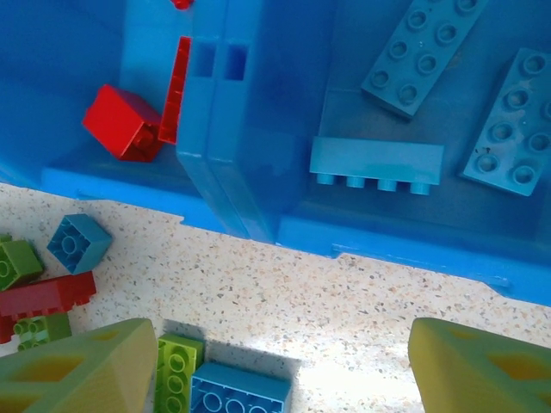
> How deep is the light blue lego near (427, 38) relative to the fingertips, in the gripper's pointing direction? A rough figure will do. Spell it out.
one hundred twenty-three millimetres
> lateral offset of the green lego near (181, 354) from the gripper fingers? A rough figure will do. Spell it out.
sixty-eight millimetres left
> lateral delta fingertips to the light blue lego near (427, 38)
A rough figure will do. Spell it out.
seventy-four millimetres right
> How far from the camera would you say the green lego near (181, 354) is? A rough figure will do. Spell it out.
two hundred thirty-three millimetres
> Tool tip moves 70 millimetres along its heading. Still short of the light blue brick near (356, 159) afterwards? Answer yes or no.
yes
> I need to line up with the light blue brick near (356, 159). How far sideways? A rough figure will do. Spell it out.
thirty-eight millimetres right
